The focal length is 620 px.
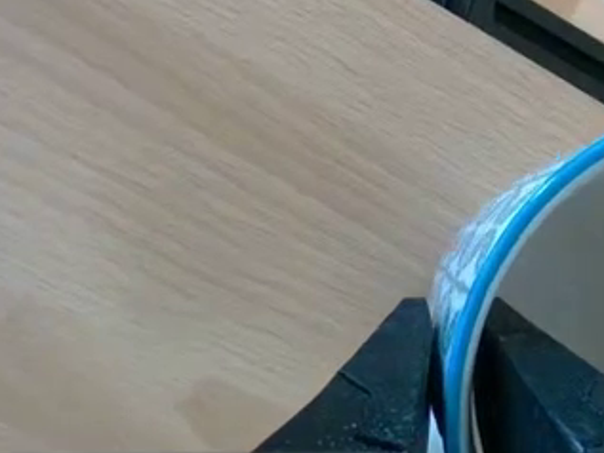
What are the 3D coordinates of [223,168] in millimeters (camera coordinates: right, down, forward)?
(-21, -16, 182)

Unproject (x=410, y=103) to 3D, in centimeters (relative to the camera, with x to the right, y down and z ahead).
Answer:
(3.2, -3.6, 18.1)

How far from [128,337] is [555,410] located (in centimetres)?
14.4

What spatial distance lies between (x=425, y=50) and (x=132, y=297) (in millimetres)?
110

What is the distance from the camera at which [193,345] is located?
0.606 ft

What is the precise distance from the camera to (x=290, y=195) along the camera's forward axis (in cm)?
18.3

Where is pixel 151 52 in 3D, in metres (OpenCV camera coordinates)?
(-0.040, -0.048, 0.180)

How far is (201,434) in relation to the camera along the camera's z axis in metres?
0.186

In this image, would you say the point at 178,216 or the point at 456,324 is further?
the point at 178,216

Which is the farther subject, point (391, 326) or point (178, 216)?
point (178, 216)

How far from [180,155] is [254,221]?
0.090 feet

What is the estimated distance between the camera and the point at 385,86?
0.594 feet

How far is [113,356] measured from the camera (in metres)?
0.185

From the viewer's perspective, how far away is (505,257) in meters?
0.081

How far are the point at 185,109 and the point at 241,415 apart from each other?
8.9cm

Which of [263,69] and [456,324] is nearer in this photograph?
[456,324]

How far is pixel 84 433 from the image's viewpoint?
18.6cm

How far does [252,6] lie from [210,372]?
105 millimetres

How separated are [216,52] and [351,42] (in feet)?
0.125

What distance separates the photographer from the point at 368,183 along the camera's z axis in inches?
7.19

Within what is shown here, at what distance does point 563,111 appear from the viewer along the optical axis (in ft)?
0.594
